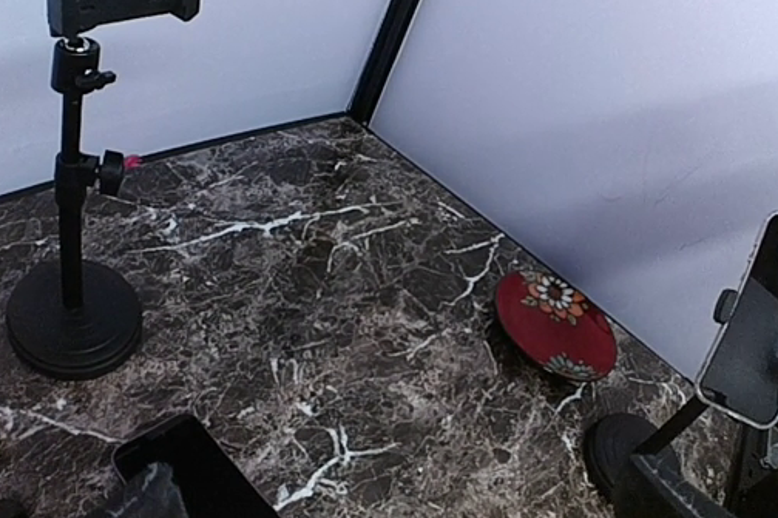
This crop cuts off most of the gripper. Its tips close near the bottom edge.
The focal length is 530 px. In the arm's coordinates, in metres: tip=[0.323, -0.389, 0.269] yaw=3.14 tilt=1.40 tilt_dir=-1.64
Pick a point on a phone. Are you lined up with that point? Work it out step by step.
Phone: pixel (747, 378)
Going straight down, the gripper lands: below the picture
Offset right in the picture ~ 0.298 m
Offset up in the picture ~ 0.143 m
Picture right, in the arm's axes = (cos(yaw), sin(yaw)) = (cos(3.14), sin(3.14)) = (-1.000, 0.002)
Picture up, in the arm's axes = (-sin(yaw), cos(yaw)) = (-0.002, -1.000)
Move = offset right * picture right + offset up * picture up = 0.298 * (-1.000, 0.002) + 0.143 * (-0.002, -1.000) = (-0.298, -0.142) m
Goal = tip + move = (0.323, -0.389) + (-0.298, -0.142) = (0.025, -0.531) m
Length of the move = sqrt((-0.298)**2 + (-0.142)**2) = 0.330 m
Lined up (within 0.02 m)? 0.330 >= 0.02, so no
